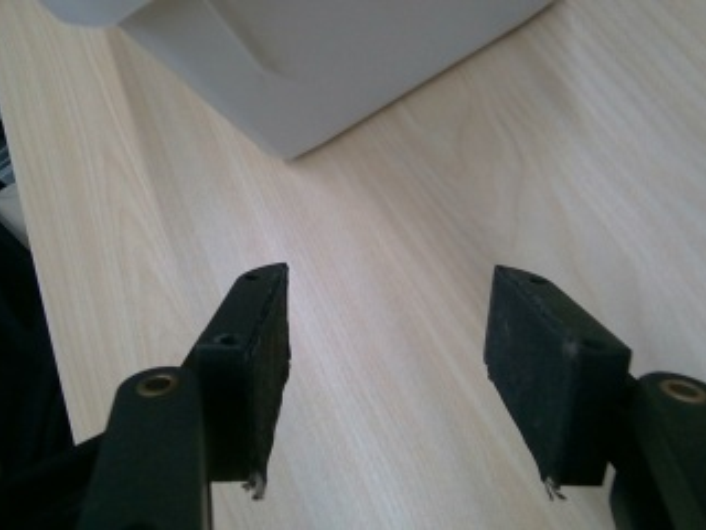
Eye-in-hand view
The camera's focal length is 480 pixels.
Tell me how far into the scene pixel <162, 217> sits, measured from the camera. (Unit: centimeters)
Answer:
25.8cm
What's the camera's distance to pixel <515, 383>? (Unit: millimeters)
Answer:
91mm
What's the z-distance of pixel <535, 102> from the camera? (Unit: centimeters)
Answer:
21.0cm
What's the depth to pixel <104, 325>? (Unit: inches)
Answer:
9.9in
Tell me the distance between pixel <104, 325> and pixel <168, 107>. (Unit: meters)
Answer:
0.130m
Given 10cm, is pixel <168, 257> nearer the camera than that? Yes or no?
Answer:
no
